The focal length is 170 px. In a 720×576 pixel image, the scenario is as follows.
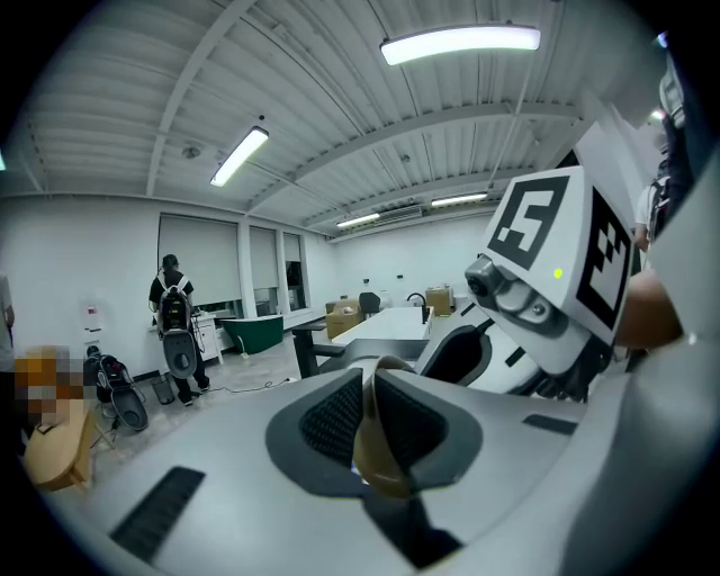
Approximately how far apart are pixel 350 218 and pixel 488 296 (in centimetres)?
465.2

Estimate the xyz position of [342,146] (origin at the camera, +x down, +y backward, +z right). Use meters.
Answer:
(-1.929, -1.946, -0.279)

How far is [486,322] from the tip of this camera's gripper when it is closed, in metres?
0.088

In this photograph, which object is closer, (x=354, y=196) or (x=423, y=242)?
(x=354, y=196)

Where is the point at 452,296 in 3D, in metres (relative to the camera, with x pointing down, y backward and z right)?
(0.263, -4.264, 2.418)

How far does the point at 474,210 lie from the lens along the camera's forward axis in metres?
3.737

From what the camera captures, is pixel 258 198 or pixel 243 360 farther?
pixel 258 198

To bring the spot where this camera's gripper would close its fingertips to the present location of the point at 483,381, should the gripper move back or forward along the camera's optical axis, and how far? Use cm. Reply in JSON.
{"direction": "back", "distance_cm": 2.7}

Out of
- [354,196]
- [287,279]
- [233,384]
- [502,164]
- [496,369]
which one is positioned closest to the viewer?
[496,369]

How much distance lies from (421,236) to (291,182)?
3.524 meters

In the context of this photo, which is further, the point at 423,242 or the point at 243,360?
the point at 423,242

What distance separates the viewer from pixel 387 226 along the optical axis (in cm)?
464.8

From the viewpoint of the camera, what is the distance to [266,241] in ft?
12.387

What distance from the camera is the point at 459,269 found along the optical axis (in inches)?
165.81

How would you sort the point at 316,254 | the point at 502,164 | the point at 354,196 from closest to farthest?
the point at 502,164 → the point at 354,196 → the point at 316,254

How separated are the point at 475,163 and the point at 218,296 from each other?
5.363 metres

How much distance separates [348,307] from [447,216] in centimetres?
349.7

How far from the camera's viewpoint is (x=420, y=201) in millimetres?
4001

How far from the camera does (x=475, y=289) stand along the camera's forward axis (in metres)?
0.112

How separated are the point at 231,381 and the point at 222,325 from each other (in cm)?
118.7

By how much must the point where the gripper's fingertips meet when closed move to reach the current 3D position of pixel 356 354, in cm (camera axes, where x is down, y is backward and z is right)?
(22.7, -56.0, -3.6)

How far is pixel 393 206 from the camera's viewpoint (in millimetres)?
4256

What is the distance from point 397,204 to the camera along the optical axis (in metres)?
4.145

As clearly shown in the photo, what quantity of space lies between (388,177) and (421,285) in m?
2.950

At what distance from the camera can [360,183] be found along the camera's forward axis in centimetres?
305.7

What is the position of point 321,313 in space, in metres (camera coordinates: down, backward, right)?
(0.802, -4.993, -1.251)

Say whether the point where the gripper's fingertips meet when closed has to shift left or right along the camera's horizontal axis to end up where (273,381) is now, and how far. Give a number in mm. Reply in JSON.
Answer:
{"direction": "left", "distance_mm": 1053}
